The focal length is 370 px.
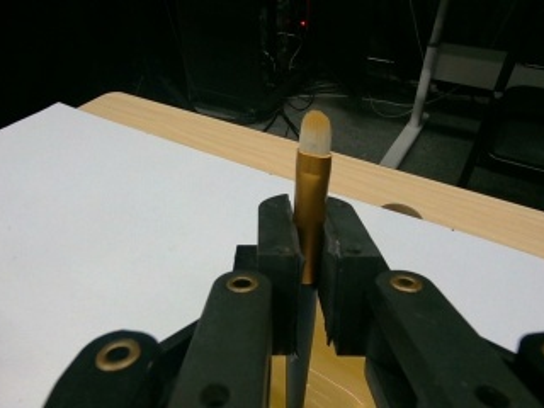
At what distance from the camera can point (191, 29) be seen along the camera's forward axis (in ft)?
5.116

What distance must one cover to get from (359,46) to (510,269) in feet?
5.190

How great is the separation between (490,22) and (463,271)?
1.478 metres

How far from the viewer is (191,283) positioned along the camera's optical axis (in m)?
0.320

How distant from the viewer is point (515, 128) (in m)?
0.892

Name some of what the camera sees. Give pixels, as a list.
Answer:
- gold pen [311,182]

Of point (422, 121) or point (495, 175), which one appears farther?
point (422, 121)

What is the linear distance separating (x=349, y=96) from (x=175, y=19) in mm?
916

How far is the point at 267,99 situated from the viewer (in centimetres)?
176.2

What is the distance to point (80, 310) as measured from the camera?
30.3 centimetres

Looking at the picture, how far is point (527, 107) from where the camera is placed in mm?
942

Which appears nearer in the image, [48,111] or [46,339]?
[46,339]

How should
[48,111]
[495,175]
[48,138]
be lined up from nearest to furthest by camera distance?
[48,138], [48,111], [495,175]

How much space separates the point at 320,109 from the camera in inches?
73.69

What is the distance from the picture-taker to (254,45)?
5.109ft

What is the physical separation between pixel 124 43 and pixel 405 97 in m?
1.362

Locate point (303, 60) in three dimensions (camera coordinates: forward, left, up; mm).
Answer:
(2028, -173, 790)

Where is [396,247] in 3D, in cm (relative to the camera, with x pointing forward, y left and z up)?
(33.9, -11.4, -4.0)
